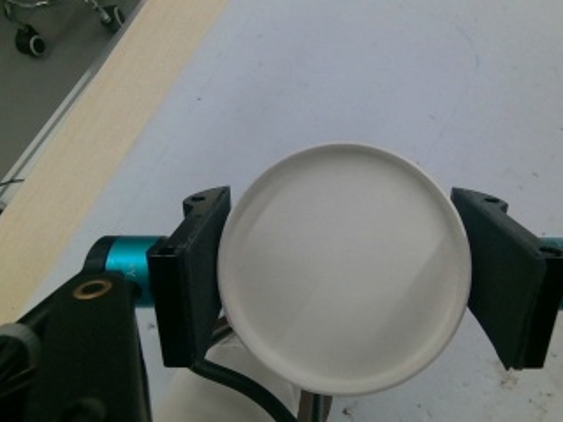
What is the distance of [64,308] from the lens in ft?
0.212

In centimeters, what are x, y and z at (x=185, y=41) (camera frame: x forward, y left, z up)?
(33.2, 8.2, 14.6)

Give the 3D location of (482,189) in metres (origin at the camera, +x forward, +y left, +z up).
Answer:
(0.276, -0.151, 0.017)

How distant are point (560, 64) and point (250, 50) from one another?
0.242 m

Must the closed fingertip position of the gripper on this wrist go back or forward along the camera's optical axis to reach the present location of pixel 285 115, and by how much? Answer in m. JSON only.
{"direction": "forward", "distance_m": 0.185}

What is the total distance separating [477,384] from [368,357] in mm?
240

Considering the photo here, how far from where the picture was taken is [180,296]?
2.95 inches

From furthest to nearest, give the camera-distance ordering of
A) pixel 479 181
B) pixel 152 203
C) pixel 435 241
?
pixel 152 203 → pixel 479 181 → pixel 435 241

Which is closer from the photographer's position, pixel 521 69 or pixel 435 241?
pixel 435 241

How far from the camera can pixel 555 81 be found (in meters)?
0.279

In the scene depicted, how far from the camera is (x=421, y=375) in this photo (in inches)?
10.48

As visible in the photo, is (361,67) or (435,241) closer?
(435,241)

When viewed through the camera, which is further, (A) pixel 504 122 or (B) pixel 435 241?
(A) pixel 504 122

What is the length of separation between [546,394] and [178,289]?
29.8 cm

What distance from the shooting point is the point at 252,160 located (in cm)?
29.7

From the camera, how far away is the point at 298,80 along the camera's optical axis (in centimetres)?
30.0

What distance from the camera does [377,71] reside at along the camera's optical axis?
294 mm

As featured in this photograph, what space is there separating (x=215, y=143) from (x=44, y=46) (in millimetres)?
1049

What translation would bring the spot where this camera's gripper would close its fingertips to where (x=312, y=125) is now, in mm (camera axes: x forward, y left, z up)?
(182, -7, 73)

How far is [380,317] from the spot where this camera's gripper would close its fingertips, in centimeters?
3.9

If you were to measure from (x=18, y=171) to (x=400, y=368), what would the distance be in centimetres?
120.8

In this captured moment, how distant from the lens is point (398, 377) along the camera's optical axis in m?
0.075

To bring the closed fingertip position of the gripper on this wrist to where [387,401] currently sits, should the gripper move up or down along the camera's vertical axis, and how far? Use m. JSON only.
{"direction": "down", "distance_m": 0.129}

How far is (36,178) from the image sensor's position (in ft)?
1.108

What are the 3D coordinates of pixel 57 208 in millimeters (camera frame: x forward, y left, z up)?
(331, 187, 2)

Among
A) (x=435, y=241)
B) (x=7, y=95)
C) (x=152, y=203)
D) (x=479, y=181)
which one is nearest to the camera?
(x=435, y=241)

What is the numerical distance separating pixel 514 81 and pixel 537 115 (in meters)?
0.031
